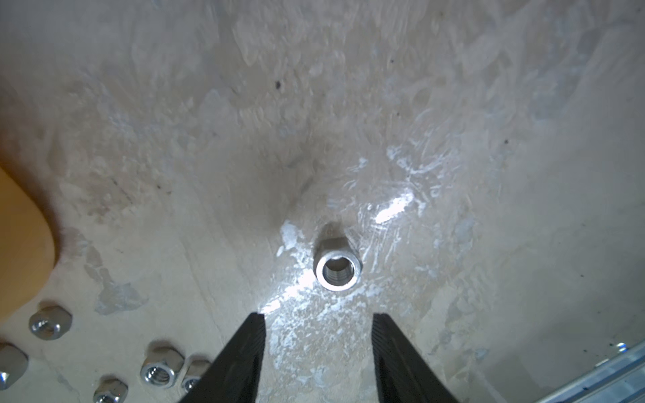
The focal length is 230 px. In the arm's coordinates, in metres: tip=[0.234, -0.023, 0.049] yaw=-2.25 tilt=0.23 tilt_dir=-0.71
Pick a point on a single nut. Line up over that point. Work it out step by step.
Single nut: at (336, 270)
Spot straight below the gripper: (319, 286)
Gap right in the picture ≈ 0.010 m
Gap up in the picture ≈ 0.004 m
Picture right, in the arm's axes = (cos(yaw), sin(yaw)) = (cos(-2.25), sin(-2.25)) = (-0.628, -0.778)
Picture up, in the arm's axes = (-sin(yaw), cos(yaw)) = (0.778, -0.628)
Move = gap right × picture right + gap up × picture up = 0.010 × (-0.628, -0.778) + 0.004 × (0.778, -0.628) = (-0.003, -0.010) m
Goal = tip + move = (0.234, -0.023) + (-0.003, -0.010) = (0.231, -0.033) m
Length of the move = √((-0.003)² + (-0.010)²) = 0.010 m
Lined up to begin with (within 0.02 m)? 0.010 < 0.02, so yes
